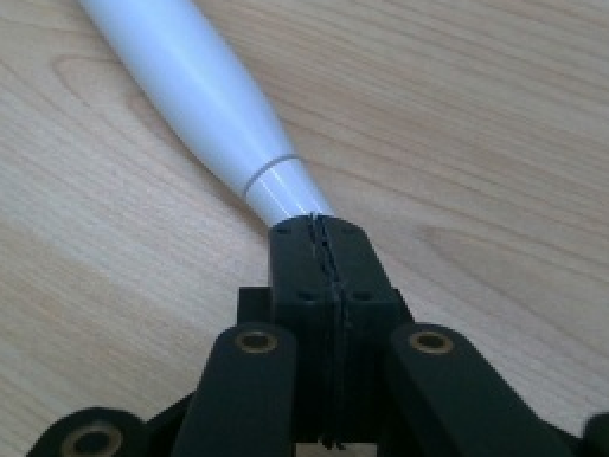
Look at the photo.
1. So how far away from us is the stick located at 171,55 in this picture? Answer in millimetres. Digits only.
129
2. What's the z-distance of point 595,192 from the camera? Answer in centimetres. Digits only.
13.1
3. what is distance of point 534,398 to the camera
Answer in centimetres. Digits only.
11.5
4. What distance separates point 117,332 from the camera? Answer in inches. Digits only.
4.8
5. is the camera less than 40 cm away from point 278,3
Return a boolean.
True
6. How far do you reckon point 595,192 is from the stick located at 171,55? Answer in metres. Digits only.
0.111
